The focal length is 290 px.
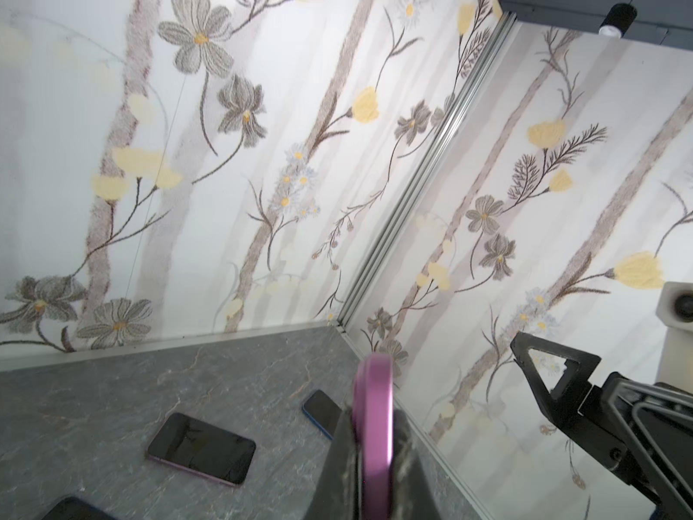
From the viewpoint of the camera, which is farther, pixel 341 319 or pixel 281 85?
pixel 341 319

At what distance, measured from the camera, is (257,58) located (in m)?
0.477

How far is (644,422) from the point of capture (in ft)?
0.460

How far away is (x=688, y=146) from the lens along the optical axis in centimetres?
48.5

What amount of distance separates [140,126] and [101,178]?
0.090 m

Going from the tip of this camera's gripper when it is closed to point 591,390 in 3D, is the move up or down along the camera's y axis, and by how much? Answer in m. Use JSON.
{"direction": "down", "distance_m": 0.052}

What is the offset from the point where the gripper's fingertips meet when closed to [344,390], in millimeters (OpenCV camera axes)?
(-8, 253, 635)

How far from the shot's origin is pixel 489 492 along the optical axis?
681mm

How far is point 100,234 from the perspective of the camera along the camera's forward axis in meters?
0.487

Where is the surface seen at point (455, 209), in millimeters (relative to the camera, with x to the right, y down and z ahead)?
(310, -131, 785)

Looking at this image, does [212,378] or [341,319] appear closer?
[212,378]

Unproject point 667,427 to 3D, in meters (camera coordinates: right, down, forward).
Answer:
(0.172, 0.084, 0.139)

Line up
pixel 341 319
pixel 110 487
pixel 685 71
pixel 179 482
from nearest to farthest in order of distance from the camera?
pixel 110 487 < pixel 179 482 < pixel 685 71 < pixel 341 319

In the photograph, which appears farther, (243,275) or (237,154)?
(243,275)

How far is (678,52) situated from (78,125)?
40.11 inches

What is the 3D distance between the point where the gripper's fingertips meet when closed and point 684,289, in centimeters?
25.7

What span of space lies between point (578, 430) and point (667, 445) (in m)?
0.085

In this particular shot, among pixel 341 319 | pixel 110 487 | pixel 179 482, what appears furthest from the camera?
pixel 341 319

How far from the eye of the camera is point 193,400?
54.6 centimetres

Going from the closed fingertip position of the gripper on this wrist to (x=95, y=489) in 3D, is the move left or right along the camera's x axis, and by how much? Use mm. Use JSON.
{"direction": "left", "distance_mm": 319}

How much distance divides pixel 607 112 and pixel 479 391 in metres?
0.666

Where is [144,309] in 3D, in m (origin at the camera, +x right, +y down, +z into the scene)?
(-0.378, 0.087, 0.591)

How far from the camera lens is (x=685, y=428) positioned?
13.6 centimetres

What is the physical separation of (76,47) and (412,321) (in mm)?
812

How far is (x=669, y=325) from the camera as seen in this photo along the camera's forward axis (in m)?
0.191

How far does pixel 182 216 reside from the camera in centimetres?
54.6

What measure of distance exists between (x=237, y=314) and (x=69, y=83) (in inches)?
19.14
